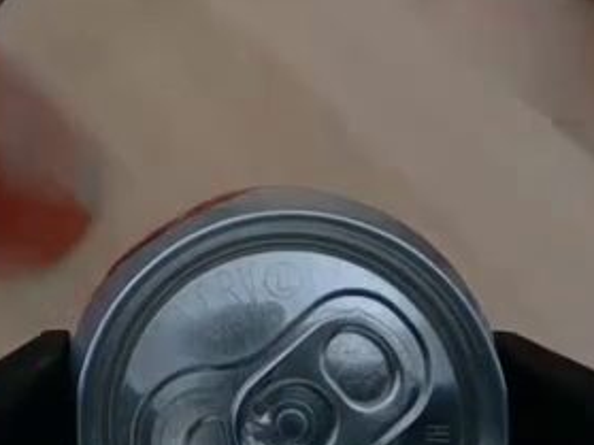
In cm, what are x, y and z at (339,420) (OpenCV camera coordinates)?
(0.5, 2.5, 8.6)

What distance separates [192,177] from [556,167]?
4.96 inches

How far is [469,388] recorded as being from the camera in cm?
9.1

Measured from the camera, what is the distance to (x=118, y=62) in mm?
247

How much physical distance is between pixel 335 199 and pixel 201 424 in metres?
0.03

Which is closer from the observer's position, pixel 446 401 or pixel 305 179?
pixel 446 401

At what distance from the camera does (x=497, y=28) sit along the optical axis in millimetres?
404

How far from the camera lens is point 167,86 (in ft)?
0.81

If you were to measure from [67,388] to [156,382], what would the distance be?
0.052ft

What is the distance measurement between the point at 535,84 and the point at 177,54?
0.23m

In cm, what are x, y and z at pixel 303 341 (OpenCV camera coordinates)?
(0.1, 1.5, 8.7)

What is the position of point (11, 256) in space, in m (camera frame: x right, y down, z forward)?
(-0.085, 0.010, 0.195)

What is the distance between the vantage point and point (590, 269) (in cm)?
24.5

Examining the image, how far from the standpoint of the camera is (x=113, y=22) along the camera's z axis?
0.817 ft

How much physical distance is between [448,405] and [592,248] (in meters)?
0.18

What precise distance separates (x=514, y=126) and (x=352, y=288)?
0.592 ft

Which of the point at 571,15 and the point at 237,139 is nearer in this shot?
the point at 237,139

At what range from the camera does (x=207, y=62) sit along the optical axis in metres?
0.25

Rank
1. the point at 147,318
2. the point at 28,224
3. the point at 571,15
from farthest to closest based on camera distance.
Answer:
1. the point at 571,15
2. the point at 28,224
3. the point at 147,318

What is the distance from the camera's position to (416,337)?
9.0 centimetres

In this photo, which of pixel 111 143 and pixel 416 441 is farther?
pixel 111 143

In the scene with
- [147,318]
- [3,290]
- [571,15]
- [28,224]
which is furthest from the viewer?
[571,15]

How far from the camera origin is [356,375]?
0.09 metres
